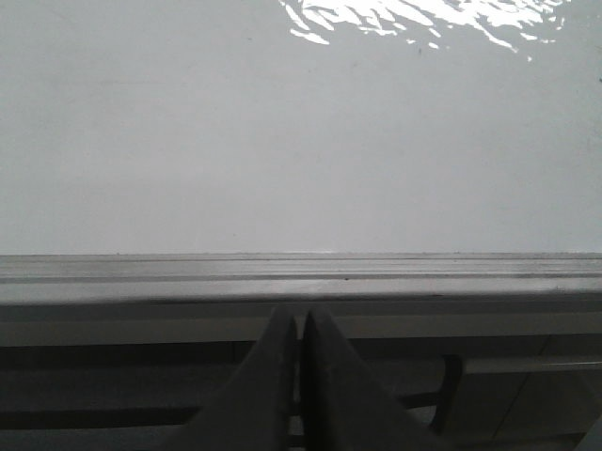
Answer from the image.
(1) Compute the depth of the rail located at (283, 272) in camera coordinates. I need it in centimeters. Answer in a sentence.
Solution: Along the camera's viewing axis, the rail located at (283, 272) is 19.7 cm out.
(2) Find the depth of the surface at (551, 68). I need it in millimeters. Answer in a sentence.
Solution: Along the camera's viewing axis, the surface at (551, 68) is 222 mm out.
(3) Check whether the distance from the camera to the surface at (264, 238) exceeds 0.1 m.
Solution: yep
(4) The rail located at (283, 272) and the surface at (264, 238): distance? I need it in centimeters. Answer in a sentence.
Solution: The estimated distance from the surface at (264, 238) to the rail located at (283, 272) is 1.7 cm.
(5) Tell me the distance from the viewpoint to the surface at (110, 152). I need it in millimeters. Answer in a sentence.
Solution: Relative to the camera, the surface at (110, 152) sits at a depth of 195 mm.
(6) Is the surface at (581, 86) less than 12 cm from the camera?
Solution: nope
